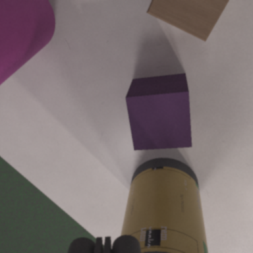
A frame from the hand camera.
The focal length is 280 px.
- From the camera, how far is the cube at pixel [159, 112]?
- Approximately 195 millimeters
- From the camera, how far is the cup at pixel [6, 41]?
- Approximately 136 millimeters
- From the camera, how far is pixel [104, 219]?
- Approximately 311 millimeters
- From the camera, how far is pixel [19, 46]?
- Approximately 153 millimeters
